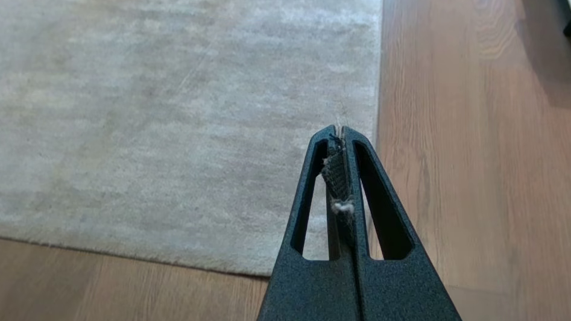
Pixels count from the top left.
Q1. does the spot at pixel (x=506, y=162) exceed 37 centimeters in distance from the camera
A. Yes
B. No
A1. A. Yes

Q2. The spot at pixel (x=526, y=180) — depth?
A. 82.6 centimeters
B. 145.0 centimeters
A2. A. 82.6 centimeters

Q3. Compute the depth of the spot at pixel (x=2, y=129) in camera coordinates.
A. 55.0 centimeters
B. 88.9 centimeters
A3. B. 88.9 centimeters

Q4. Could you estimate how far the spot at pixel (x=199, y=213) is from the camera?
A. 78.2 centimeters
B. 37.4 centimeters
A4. A. 78.2 centimeters

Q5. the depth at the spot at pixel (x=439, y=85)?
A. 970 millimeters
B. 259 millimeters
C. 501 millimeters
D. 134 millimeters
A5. A. 970 millimeters

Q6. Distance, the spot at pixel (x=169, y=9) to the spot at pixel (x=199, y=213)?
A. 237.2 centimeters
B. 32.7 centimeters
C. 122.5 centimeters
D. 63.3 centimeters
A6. D. 63.3 centimeters

